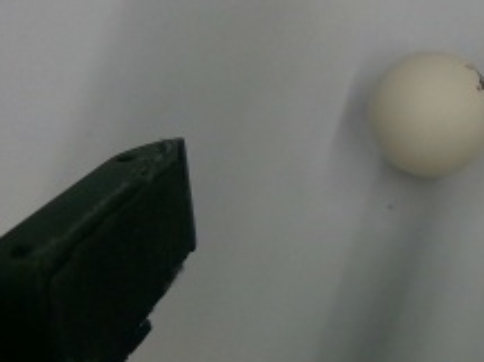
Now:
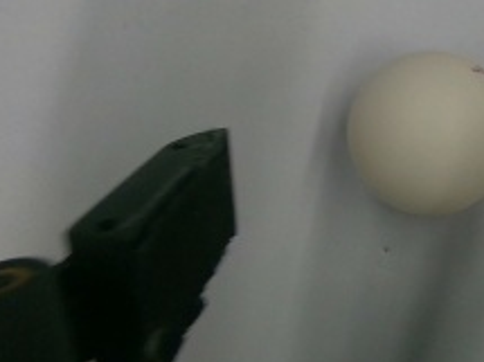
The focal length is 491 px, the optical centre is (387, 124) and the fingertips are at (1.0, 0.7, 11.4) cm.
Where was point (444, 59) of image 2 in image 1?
[442, 58]
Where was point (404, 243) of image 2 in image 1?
[406, 202]
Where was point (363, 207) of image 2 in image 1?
[374, 175]
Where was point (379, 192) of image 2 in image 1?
[387, 156]
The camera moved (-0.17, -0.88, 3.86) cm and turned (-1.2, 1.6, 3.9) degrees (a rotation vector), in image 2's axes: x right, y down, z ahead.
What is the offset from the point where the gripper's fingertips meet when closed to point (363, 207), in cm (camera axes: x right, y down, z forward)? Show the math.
In image 1: (374, 175)
Lens distortion: small
With the camera's turn undone = (374, 175) rotated by (1.2, -1.6, -3.9) degrees = (363, 166)
Disparity in y = 166 - 207 = -41 px
Pixels from centre = 166 - 124 = 42 px
Depth = (focal length * move down - pixels from centre * move ahead) / disparity = (491 * (-0.88) - 42 * 3.86) / (-41) = (-432.08 - 162.12) / (-41) = -594.2 / (-41) = 14.5 cm
Right of the camera = (x - centre x) * depth / focal length = (363 - 387) * 14.5 / 491 = -0.7 cm
Down from the camera = (y - centre y) * depth / focal length = (207 - 124) * 14.5 / 491 = 2.5 cm
Offset = (right, down, depth) - fingertips = (-0.7, 2.5, 14.5) - (1.0, 0.7, 11.4) = (-1.7, 1.8, 3.1) cm
Between the fingers? no
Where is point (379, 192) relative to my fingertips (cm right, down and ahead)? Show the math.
In image 1: (387, 156)
Lens distortion: small
With the camera's turn undone = (387, 156) rotated by (1.2, -1.6, -3.9) degrees = (375, 146)
Disparity in y = 146 - 192 = -46 px
Pixels from centre = 146 - 124 = 22 px
Depth = (focal length * move down - pixels from centre * move ahead) / disparity = (491 * (-0.88) - 22 * 3.86) / (-46) = (-432.08 - 84.92) / (-46) = -517 / (-46) = 11.2 cm
Right of the camera = (x - centre x) * depth / focal length = (379 - 387) * 11.2 / 491 = -0.2 cm
Down from the camera = (y - centre y) * depth / focal length = (192 - 124) * 11.2 / 491 = 1.6 cm
Offset = (right, down, depth) - fingertips = (-0.2, 1.6, 11.2) - (1.0, 0.7, 11.4) = (-1.2, 0.9, -0.2) cm
Between the fingers? yes
